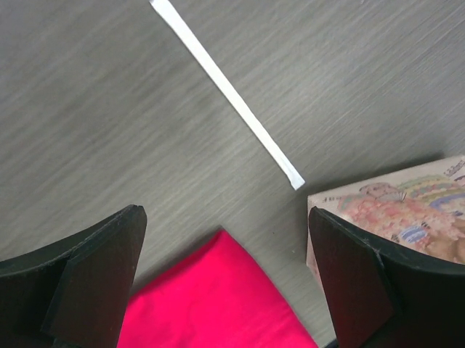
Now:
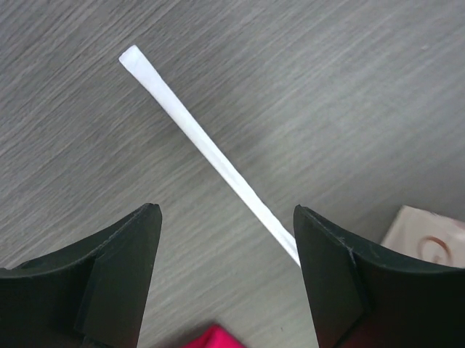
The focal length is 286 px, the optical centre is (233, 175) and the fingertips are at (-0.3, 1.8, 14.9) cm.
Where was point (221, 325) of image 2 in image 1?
[226, 230]
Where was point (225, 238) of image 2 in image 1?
[228, 150]
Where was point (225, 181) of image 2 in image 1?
[228, 103]
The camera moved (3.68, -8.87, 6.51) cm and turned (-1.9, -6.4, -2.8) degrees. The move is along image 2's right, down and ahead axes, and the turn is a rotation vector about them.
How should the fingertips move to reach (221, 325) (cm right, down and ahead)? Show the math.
In image 1: (226, 230)
Lens distortion: small
Corrected for the turn = (226, 230) rotated by (1.9, 6.4, 2.8) degrees = (256, 221)
Disparity in y = 221 - 325 = -104 px
Pixels from centre = 221 - 175 = 46 px
Depth = (focal length * move down - pixels from centre * move ahead) / disparity = (286 * (-8.87) - 46 * 6.51) / (-104) = (-2536.82 - 299.46) / (-104) = -2836.28 / (-104) = 27.3 cm
Right of the camera ~ -1.1 cm
Down from the camera ~ 14.5 cm
From the fingertips = (right, down, depth) - fingertips = (-1.1, 14.5, 27.3) - (-0.3, 1.8, 14.9) = (-0.8, 12.7, 12.4) cm
Between the fingers? no
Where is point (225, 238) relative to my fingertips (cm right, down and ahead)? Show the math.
In image 1: (228, 150)
Lens distortion: small
Corrected for the turn = (228, 150) rotated by (1.9, 6.4, 2.8) degrees = (262, 141)
Disparity in y = 141 - 238 = -97 px
Pixels from centre = 141 - 175 = -34 px
Depth = (focal length * move down - pixels from centre * move ahead) / disparity = (286 * (-8.87) - (-34) * 6.51) / (-97) = (-2536.82 - (-221.34)) / (-97) = -2315.48 / (-97) = 23.9 cm
Right of the camera = (x - centre x) * depth / focal length = (225 - 233) * 23.9 / 286 = -0.7 cm
Down from the camera = (y - centre y) * depth / focal length = (238 - 175) * 23.9 / 286 = 5.3 cm
From the fingertips = (right, down, depth) - fingertips = (-0.7, 5.3, 23.9) - (-0.3, 1.8, 14.9) = (-0.4, 3.5, 9.0) cm
Between the fingers? no
